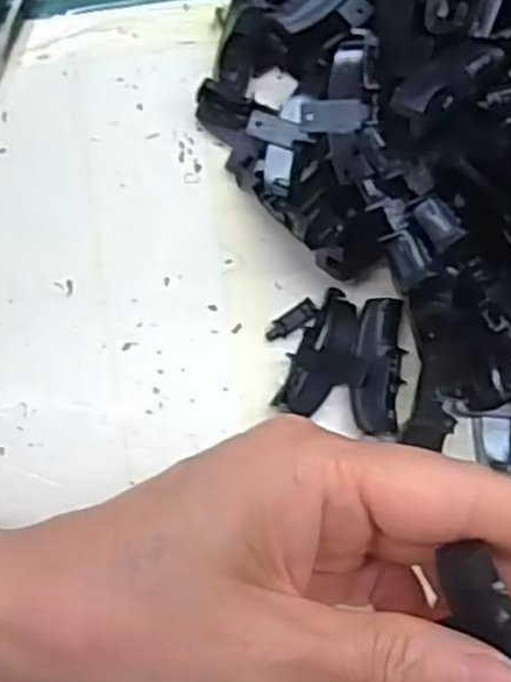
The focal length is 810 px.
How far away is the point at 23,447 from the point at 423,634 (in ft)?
0.468

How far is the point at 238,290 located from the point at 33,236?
0.070 metres

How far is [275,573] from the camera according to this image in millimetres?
172

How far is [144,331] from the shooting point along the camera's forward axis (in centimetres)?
26.4

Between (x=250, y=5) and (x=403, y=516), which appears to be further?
(x=250, y=5)

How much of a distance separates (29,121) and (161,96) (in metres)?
0.045

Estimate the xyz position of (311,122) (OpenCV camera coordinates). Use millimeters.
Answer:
(16, -64, 249)

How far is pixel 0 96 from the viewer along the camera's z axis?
27.3cm

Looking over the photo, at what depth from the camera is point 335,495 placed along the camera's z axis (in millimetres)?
169

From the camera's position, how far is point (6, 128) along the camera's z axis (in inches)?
10.74

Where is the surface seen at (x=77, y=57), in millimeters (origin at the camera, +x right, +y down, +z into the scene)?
(-60, -94, 277)

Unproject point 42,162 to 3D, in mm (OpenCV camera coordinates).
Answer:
(-71, -58, 271)

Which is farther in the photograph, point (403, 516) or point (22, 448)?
point (22, 448)

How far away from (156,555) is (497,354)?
0.129m

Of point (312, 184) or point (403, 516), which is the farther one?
point (312, 184)

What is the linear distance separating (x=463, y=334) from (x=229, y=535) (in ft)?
0.363

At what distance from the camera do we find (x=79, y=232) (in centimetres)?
26.8

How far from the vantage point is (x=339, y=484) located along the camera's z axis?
16.9cm

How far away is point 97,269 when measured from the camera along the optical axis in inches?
10.48

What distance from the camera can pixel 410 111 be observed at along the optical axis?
0.743 ft

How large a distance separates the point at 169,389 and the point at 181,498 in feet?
0.306
